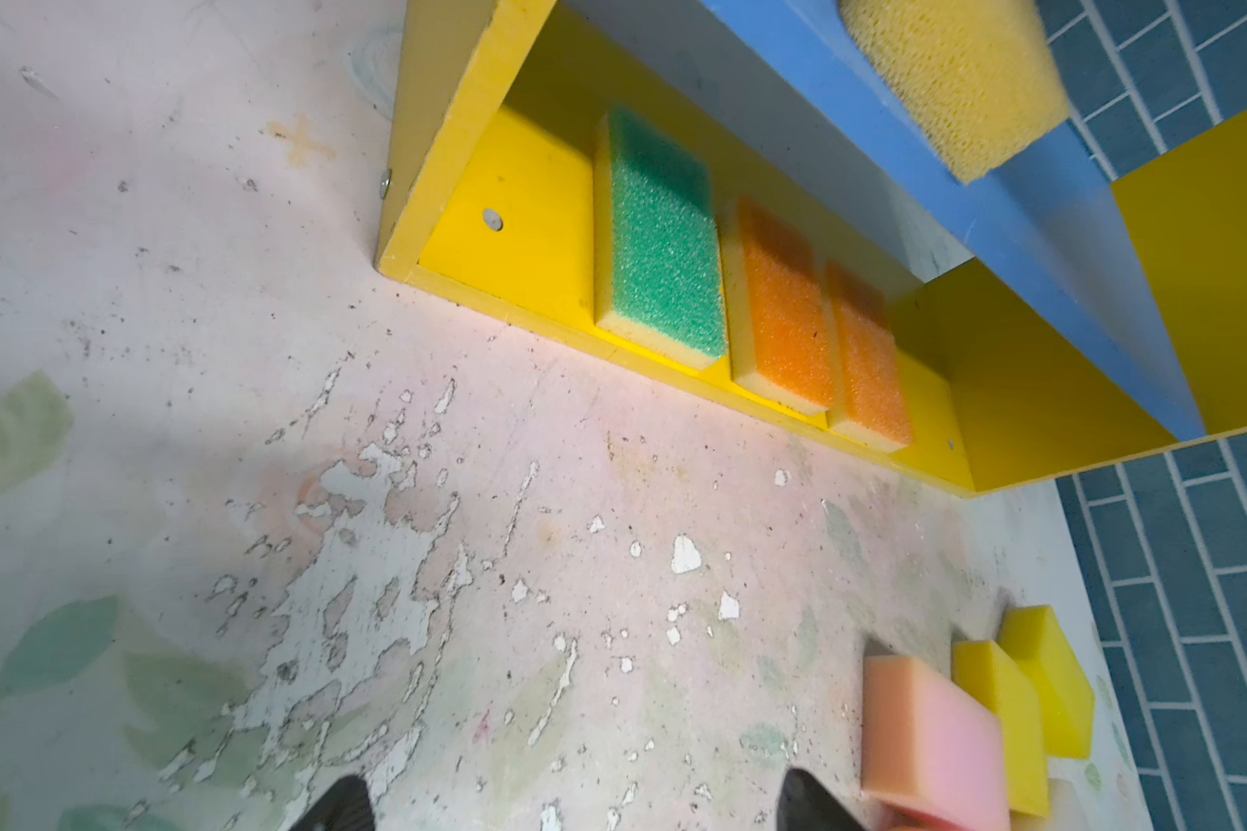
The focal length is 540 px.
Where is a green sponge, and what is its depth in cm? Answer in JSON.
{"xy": [656, 232], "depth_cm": 26.4}
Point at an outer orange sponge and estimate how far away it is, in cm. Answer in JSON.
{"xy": [779, 339], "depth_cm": 30.4}
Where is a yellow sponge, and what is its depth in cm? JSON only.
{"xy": [940, 18], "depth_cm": 14.3}
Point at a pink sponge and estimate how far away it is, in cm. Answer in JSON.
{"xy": [930, 734], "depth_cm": 29.6}
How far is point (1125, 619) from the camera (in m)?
0.628
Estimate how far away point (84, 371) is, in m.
0.155
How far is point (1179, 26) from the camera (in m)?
0.505
